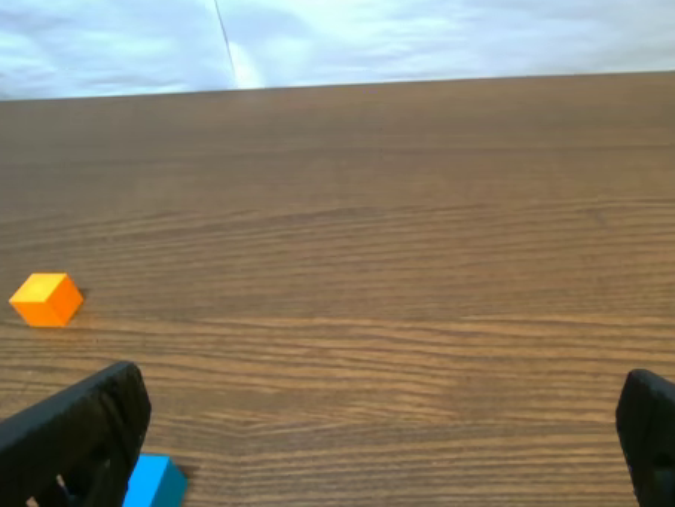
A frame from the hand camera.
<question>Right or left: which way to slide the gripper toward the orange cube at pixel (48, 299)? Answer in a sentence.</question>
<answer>To line up with the orange cube at pixel (48, 299), the gripper must shift left.</answer>
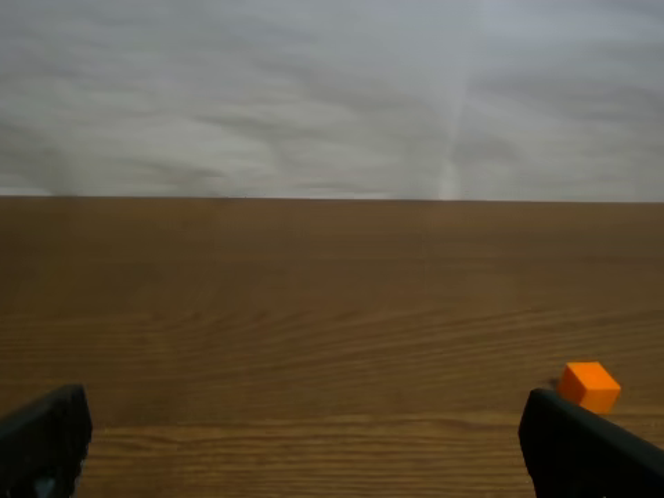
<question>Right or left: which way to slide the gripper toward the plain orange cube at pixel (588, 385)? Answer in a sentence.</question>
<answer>To line up with the plain orange cube at pixel (588, 385), the gripper must shift right.</answer>
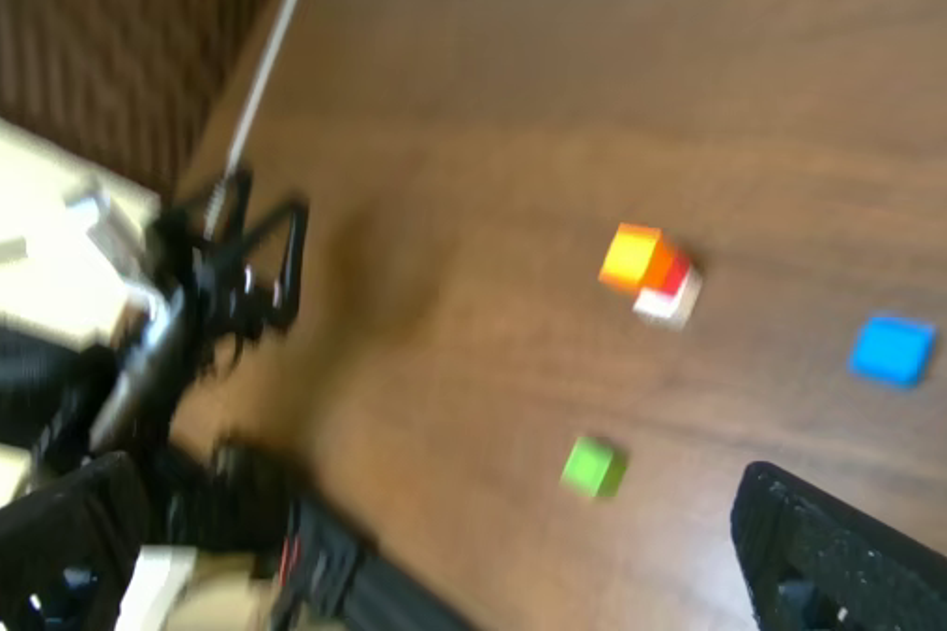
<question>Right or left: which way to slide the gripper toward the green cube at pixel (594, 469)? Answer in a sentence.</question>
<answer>To line up with the green cube at pixel (594, 469), the gripper must shift right.</answer>
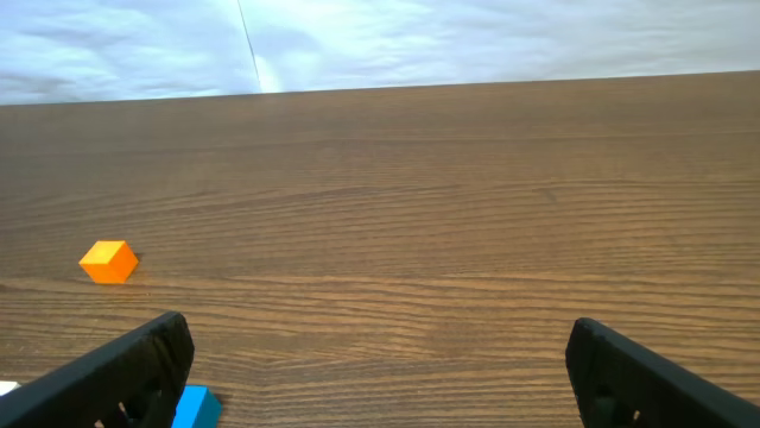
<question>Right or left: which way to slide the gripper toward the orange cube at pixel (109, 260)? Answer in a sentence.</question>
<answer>To line up with the orange cube at pixel (109, 260), the gripper must shift left.</answer>
